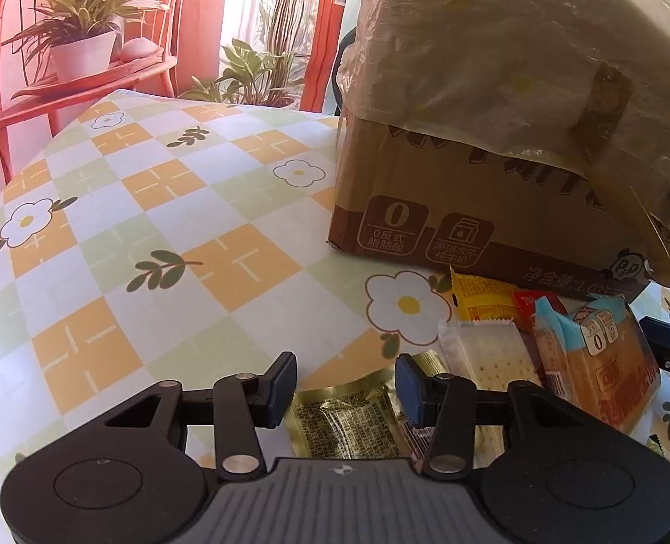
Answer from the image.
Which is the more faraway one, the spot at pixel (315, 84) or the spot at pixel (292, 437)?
the spot at pixel (315, 84)
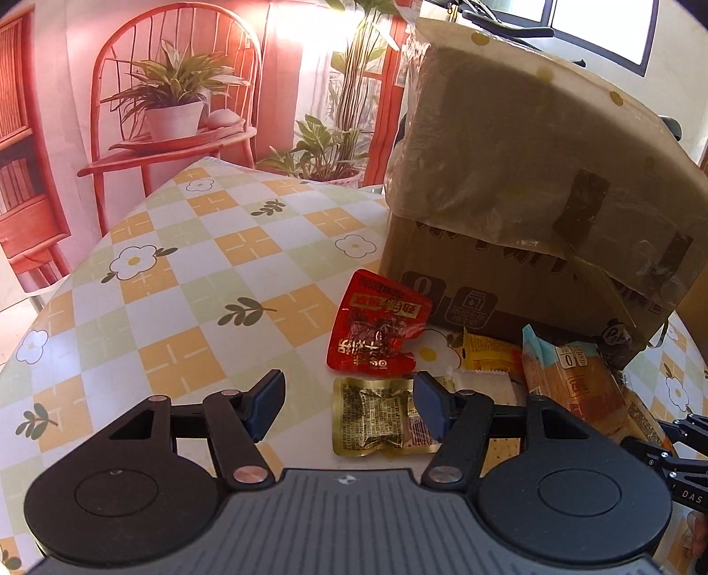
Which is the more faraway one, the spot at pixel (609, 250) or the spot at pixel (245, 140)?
the spot at pixel (245, 140)
